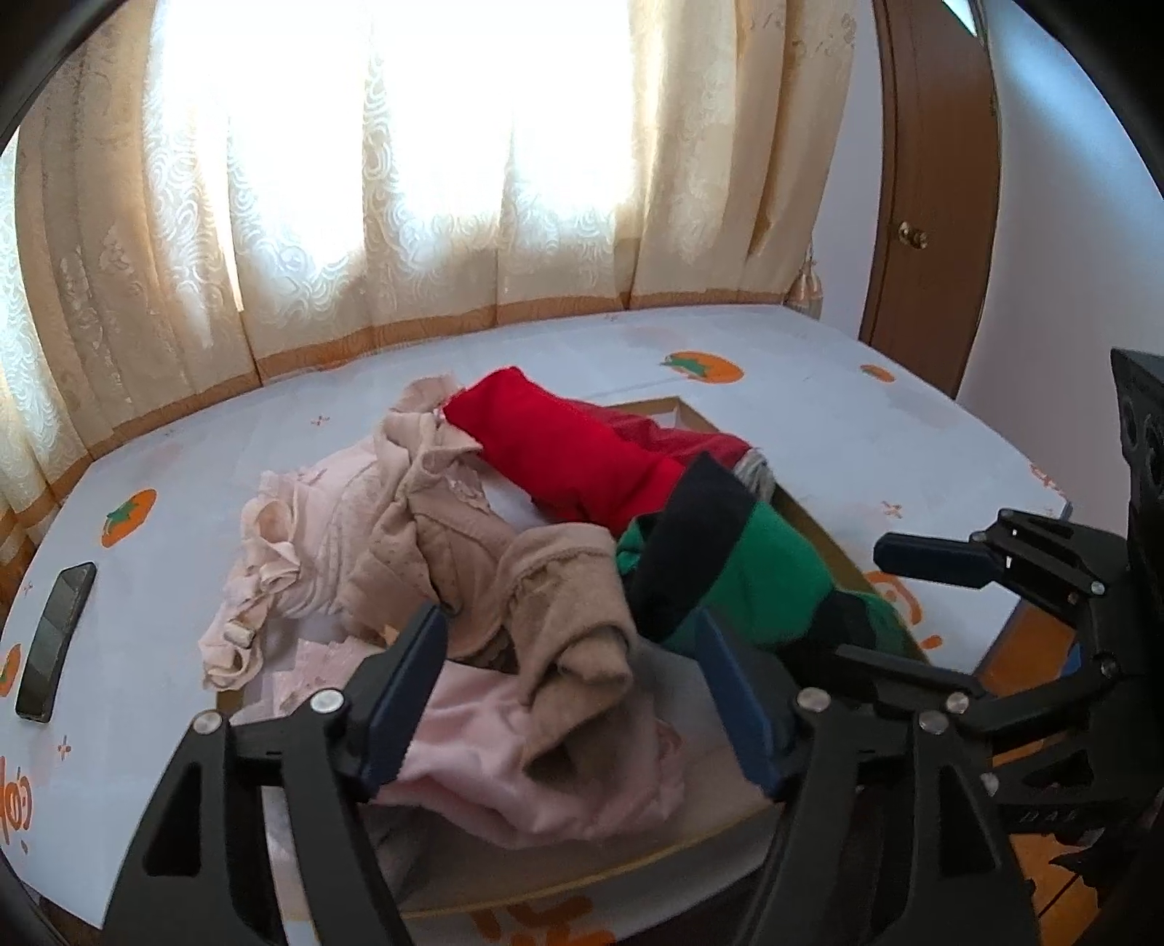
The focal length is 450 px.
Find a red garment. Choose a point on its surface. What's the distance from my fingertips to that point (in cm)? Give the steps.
Where the fingertips would meet: at (568, 613), depth ≈ 13.1 cm
Red garment: at (580, 471), depth ≈ 20.4 cm
Ahead = object depth - fingertip depth = 20.4 - 13.1 = 7.3 cm
Right of the fingertips ≈ 0.5 cm
Down from the fingertips ≈ -4.7 cm
Total distance = sqrt(ahead^2 + right^2 + down^2) = sqrt(7.3^2 + 0.5^2 + (-4.7)^2) = 8.7 cm
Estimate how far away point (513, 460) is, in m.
0.216
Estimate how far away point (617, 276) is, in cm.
53.0
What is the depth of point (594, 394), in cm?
38.0
